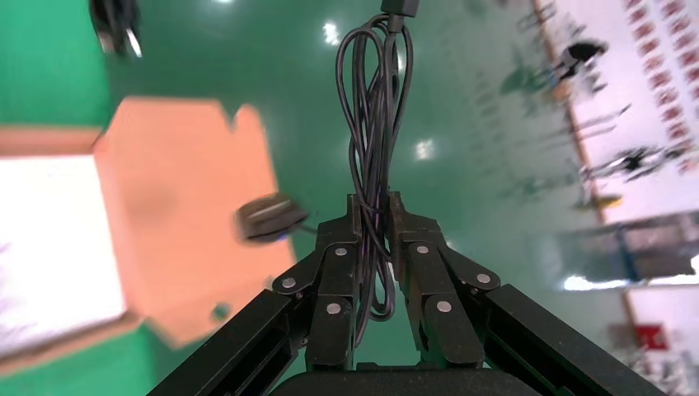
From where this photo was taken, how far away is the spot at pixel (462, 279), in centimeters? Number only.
10.2
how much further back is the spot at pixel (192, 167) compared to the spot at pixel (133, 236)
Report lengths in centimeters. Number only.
7.4
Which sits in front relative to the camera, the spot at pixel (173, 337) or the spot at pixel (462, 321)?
spot at pixel (462, 321)
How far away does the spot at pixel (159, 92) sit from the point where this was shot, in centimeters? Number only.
55.6
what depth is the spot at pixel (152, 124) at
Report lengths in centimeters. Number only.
49.8
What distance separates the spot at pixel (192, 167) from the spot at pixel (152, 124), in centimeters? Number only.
7.8
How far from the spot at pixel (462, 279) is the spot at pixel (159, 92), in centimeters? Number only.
59.4
